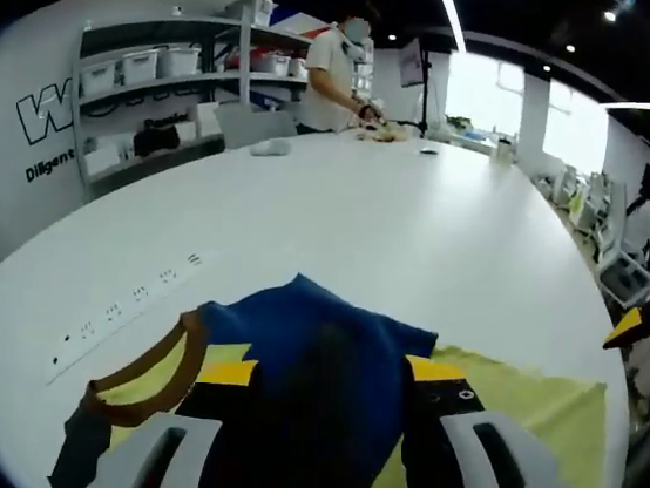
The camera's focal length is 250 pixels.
**Question:** What is the distance between the camera and the dark blue garment seen at (305, 368)?
[A] 10.2cm
[B] 6.4cm
[C] 4.1cm
[D] 16.0cm
**Answer:** D

**Question:** Need depth of the spot at pixel (354, 348) from the camera.
[A] 25.9cm
[B] 17.5cm
**Answer:** B

**Question:** How far off is the round white table seen at (411, 228) from the person seen at (334, 75)?
[A] 279.8cm
[B] 85.0cm
[C] 188.1cm
[D] 126.5cm
**Answer:** D

**Question:** How much is the distance from the spot at pixel (487, 122) to the dark blue garment seen at (305, 368)?
[A] 260.2cm
[B] 119.8cm
[C] 565.2cm
[D] 55.1cm
**Answer:** C

